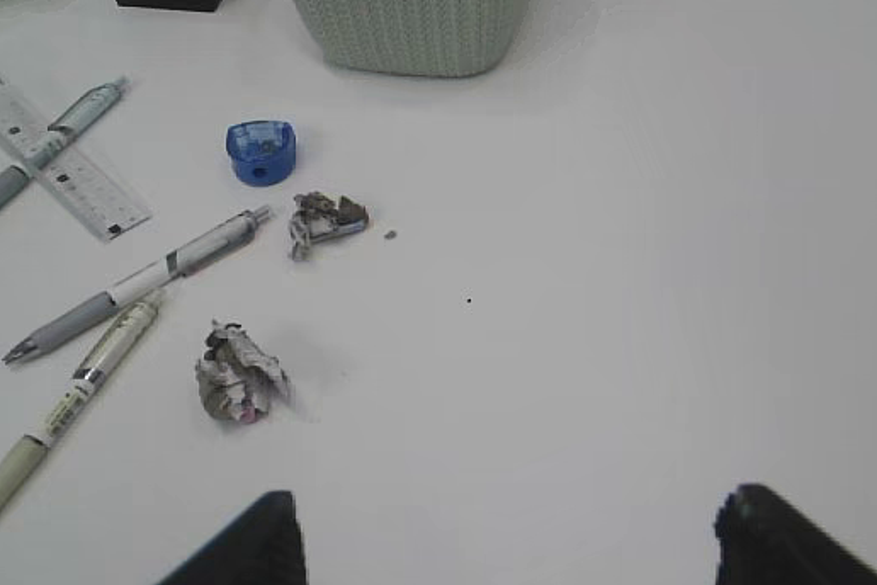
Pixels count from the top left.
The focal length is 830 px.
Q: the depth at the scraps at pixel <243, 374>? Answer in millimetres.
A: I'd estimate 377 mm.
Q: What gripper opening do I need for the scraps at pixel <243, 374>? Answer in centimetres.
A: The scraps at pixel <243, 374>: about 4.0 cm.
